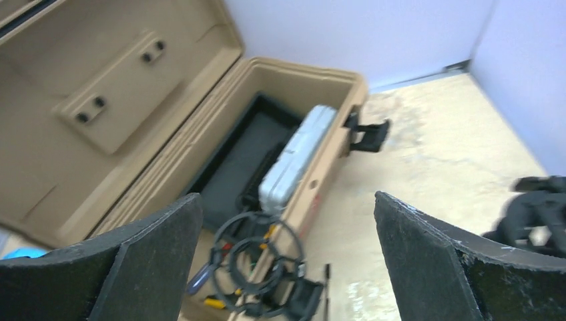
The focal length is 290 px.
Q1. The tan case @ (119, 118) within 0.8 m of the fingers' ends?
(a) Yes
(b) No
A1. a

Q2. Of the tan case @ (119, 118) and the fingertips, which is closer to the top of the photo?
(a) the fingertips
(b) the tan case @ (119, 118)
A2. b

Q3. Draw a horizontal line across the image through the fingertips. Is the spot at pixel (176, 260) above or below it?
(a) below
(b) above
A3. a

